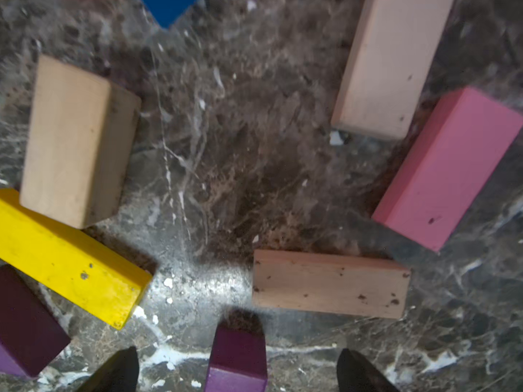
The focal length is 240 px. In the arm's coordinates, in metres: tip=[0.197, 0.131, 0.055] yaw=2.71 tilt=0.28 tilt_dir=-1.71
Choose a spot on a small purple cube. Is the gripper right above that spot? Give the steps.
Small purple cube: pixel (235, 373)
Going straight down, the gripper lands at: (244, 298)
Error right in the picture ~ -0.002 m
Error up in the picture ~ -0.022 m
Picture right, in the arm's axes = (cos(yaw), sin(yaw)) = (cos(2.71), sin(2.71)) = (-0.908, 0.418)
Picture up, in the arm's axes = (-sin(yaw), cos(yaw)) = (-0.418, -0.908)
Move = error right * picture right + error up * picture up = -0.002 * (-0.908, 0.418) + (-0.022) * (-0.418, -0.908) = (0.011, 0.019) m
New position = tip + move = (0.197, 0.131) + (0.011, 0.019) = (0.208, 0.150) m
Length of the move = sqrt(0.011**2 + 0.019**2) = 0.022 m
Lined up (within 0.02 m)? 0.022 >= 0.02, so no
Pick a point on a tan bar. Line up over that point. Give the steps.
Tan bar: pixel (330, 284)
Going straight down, the gripper lands at: (244, 298)
Error right in the picture ~ 0.043 m
Error up in the picture ~ 0.016 m
Picture right, in the arm's axes = (cos(yaw), sin(yaw)) = (cos(2.71), sin(2.71)) = (-0.908, 0.418)
Picture up, in the arm's axes = (-sin(yaw), cos(yaw)) = (-0.418, -0.908)
Move = error right * picture right + error up * picture up = 0.043 * (-0.908, 0.418) + 0.016 * (-0.418, -0.908) = (-0.046, 0.003) m
New position = tip + move = (0.197, 0.131) + (-0.046, 0.003) = (0.151, 0.134) m
Length of the move = sqrt((-0.046)**2 + 0.003**2) = 0.046 m
Lined up already (within 0.02 m)? 0.046 >= 0.02, so no
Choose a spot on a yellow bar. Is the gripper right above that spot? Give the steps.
Yellow bar: pixel (60, 257)
Going straight down, the gripper lands at: (244, 298)
Error right in the picture ~ -0.095 m
Error up in the picture ~ 0.025 m
Picture right, in the arm's axes = (cos(yaw), sin(yaw)) = (cos(2.71), sin(2.71)) = (-0.908, 0.418)
Picture up, in the arm's axes = (-sin(yaw), cos(yaw)) = (-0.418, -0.908)
Move = error right * picture right + error up * picture up = -0.095 * (-0.908, 0.418) + 0.025 * (-0.418, -0.908) = (0.076, -0.062) m
New position = tip + move = (0.197, 0.131) + (0.076, -0.062) = (0.273, 0.069) m
Length of the move = sqrt(0.076**2 + (-0.062)**2) = 0.098 m
Lined up (within 0.02 m)? 0.098 >= 0.02, so no
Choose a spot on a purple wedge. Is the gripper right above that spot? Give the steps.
Purple wedge: pixel (4, 321)
Going straight down, the gripper lands at: (244, 298)
Error right in the picture ~ -0.129 m
Error up in the picture ~ -0.009 m
Picture right, in the arm's axes = (cos(yaw), sin(yaw)) = (cos(2.71), sin(2.71)) = (-0.908, 0.418)
Picture up, in the arm's axes = (-sin(yaw), cos(yaw)) = (-0.418, -0.908)
Move = error right * picture right + error up * picture up = -0.129 * (-0.908, 0.418) + (-0.009) * (-0.418, -0.908) = (0.121, -0.046) m
New position = tip + move = (0.197, 0.131) + (0.121, -0.046) = (0.318, 0.085) m
Length of the move = sqrt(0.121**2 + (-0.046)**2) = 0.129 m
Lined up (within 0.02 m)? 0.129 >= 0.02, so no
